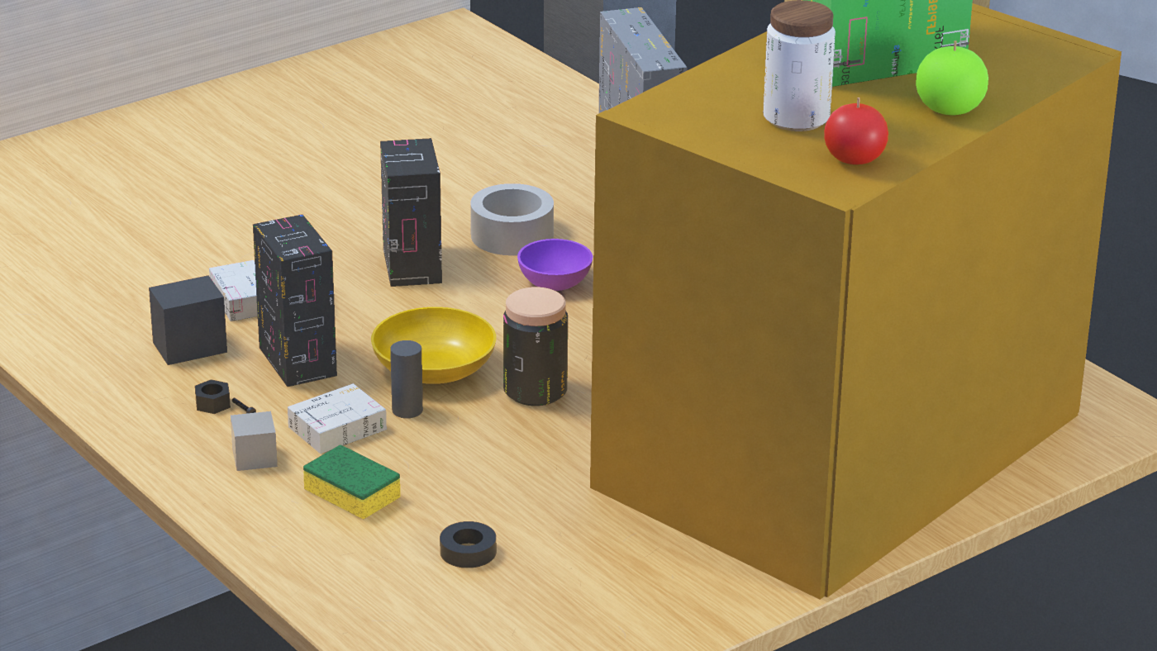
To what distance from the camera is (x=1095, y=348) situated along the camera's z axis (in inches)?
200.97

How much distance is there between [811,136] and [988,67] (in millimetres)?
264

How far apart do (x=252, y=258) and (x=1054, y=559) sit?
1.602 m

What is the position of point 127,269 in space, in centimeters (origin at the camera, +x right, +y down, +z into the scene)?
(-56.4, -7.0, 350.7)

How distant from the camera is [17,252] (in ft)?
11.626

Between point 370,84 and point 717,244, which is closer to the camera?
point 717,244

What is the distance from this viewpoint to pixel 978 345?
298.3 centimetres

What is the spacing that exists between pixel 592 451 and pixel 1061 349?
1.780ft

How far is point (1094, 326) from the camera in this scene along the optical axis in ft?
16.970

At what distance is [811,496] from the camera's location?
112.68 inches

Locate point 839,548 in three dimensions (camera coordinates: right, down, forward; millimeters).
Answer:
(269, 230, 2898)

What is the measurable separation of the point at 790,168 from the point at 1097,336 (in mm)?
2496

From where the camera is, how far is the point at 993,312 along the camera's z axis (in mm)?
2983

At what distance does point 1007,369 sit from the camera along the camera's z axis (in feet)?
10.016

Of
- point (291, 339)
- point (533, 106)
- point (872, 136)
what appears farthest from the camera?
point (533, 106)

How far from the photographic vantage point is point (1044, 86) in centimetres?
293.5

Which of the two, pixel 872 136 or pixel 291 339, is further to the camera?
pixel 291 339
